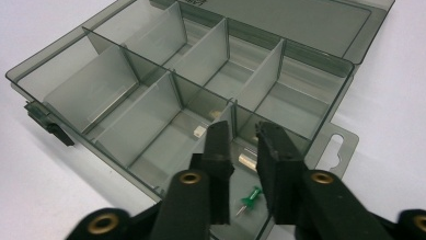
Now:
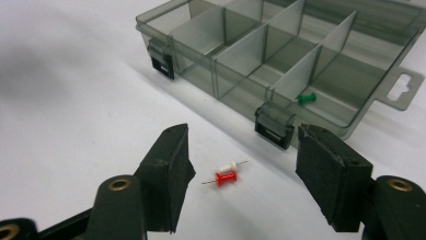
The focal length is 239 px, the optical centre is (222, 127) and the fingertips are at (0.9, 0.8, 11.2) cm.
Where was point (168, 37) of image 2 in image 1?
[43, 105]
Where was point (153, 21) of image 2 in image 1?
[32, 74]
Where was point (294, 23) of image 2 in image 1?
[214, 59]
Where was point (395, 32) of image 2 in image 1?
[331, 64]
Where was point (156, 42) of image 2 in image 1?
[31, 109]
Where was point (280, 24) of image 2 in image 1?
[191, 66]
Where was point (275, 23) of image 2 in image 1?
[184, 66]
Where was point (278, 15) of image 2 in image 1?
[191, 51]
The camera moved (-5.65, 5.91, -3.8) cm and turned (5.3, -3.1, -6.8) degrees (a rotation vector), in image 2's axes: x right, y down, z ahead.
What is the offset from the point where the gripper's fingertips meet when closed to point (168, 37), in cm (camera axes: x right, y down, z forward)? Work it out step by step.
Match in image 1: (43, 105)
Lens distortion: small
Corrected for the turn = (43, 105) rotated by (-5.3, 3.1, 6.8) degrees = (66, 108)
Shift in x = 66 − 168 = -102 px
Pixels from centre = 66 − 222 = -156 px
Depth = (focal length × move right − pixels from centre × move ahead) / shift = (239 × (-5.65) − (-156) × (-3.8)) / (-102) = (-1350.35 − 592.8) / (-102) = -1943.15 / (-102) = 19.1 cm
Right of the camera = (x − centre x) × depth / focal length = (168 − 222) × 19.1 / 239 = -4.3 cm
Down from the camera = (y − centre y) × depth / focal length = (37 − 127) × 19.1 / 239 = -7.2 cm
Offset = (right, down, depth) − fingertips = (-4.3, -7.2, 19.1) − (0.9, 0.8, 11.2) = (-5.2, -8.0, 7.9) cm
Between the fingers? no
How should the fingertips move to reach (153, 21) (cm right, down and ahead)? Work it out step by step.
Match in image 1: (32, 74)
Lens distortion: small
Corrected for the turn = (32, 74) rotated by (-5.3, 3.1, 6.8) degrees = (61, 78)
Shift in x = 61 − 153 = -92 px
Pixels from centre = 61 − 222 = -161 px
Depth = (focal length × move right − pixels from centre × move ahead) / shift = (239 × (-5.65) − (-161) × (-3.8)) / (-92) = (-1350.35 − 611.8) / (-92) = -1962.15 / (-92) = 21.3 cm
Right of the camera ≈ -6.2 cm
Down from the camera ≈ -9.6 cm
Offset = (right, down, depth) − fingertips = (-6.2, -9.6, 21.3) − (0.9, 0.8, 11.2) = (-7.1, -10.4, 10.1) cm
Between the fingers? no
